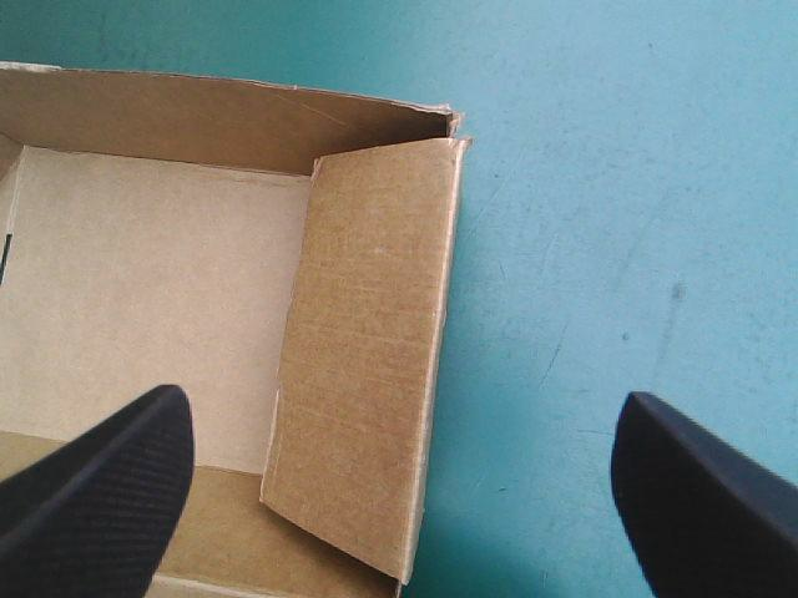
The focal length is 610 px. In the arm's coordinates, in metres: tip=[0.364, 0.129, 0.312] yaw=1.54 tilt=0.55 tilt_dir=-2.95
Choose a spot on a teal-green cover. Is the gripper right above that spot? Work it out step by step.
Teal-green cover: at (624, 187)
Where the gripper would land: (452, 396)
Gap right in the image: about 0.096 m
Gap up in the image: about 0.120 m
Image right, in the arm's axes = (cos(yaw), sin(yaw)) = (cos(1.54), sin(1.54)) = (0.031, 1.000)
Image up, in the arm's axes = (-sin(yaw), cos(yaw)) = (-1.000, 0.031)
Move = gap right * image right + gap up * image up = 0.096 * (0.031, 1.000) + 0.120 * (-1.000, 0.031) = (-0.117, 0.100) m
Target = tip + move = (0.364, 0.129) + (-0.117, 0.100) = (0.247, 0.229) m
Length of the move = sqrt((-0.117)^2 + 0.100^2) = 0.154 m
Lined up (within 0.02 m)? 0.154 >= 0.02, so no
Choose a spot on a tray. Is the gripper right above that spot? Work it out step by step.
Tray: at (151, 275)
Where the gripper would land: (452, 396)
Gap right in the image: about -0.180 m
Gap up in the image: about 0.067 m
Image right, in the arm's axes = (cos(yaw), sin(yaw)) = (cos(1.54), sin(1.54)) = (0.031, 1.000)
Image up, in the arm's axes = (-sin(yaw), cos(yaw)) = (-1.000, 0.031)
Move = gap right * image right + gap up * image up = -0.180 * (0.031, 1.000) + 0.067 * (-1.000, 0.031) = (-0.073, -0.178) m
Target = tip + move = (0.364, 0.129) + (-0.073, -0.178) = (0.291, -0.049) m
Length of the move = sqrt((-0.073)^2 + (-0.178)^2) = 0.192 m
Lined up (within 0.02 m)? 0.192 >= 0.02, so no
